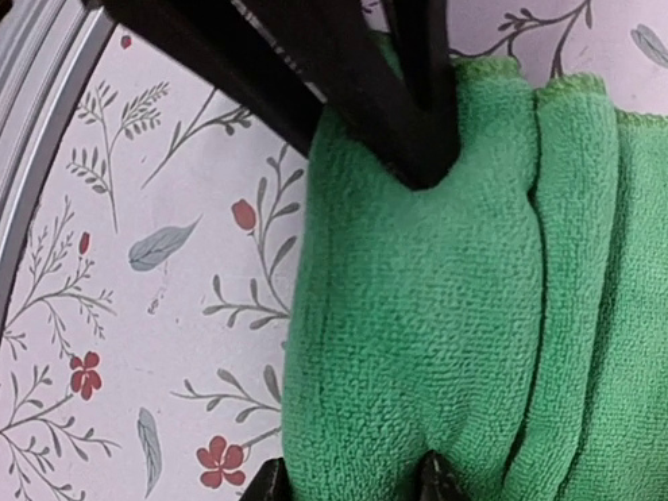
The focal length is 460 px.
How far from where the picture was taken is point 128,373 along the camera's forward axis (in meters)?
0.14

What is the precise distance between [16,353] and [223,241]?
114 millimetres

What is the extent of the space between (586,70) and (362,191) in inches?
3.42

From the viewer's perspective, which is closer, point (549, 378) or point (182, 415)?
point (549, 378)

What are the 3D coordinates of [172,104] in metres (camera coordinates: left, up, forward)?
(0.060, 0.053, 0.156)

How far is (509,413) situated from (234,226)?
96mm

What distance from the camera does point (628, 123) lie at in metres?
0.10

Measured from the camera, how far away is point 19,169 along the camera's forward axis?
0.18m

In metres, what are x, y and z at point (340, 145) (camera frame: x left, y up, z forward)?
(-0.001, 0.021, 0.092)

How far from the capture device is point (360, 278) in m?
0.09

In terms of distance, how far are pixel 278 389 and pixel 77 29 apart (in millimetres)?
192

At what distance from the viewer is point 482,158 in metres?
0.09

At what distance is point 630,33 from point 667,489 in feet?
0.44

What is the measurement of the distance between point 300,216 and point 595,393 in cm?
9.3

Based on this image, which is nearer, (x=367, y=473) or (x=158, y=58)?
(x=367, y=473)

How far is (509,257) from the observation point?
0.285 feet

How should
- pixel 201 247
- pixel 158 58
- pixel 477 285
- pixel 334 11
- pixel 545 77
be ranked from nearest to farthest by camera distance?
pixel 334 11 → pixel 477 285 → pixel 545 77 → pixel 201 247 → pixel 158 58

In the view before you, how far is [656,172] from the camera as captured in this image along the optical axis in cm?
9.6

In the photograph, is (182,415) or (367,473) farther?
(182,415)

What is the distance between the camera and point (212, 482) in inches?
5.09

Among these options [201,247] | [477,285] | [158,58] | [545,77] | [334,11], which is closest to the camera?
[334,11]

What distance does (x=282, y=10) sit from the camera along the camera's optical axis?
65mm

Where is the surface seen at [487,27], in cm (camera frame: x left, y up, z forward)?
(-4.8, 7.0, 12.8)
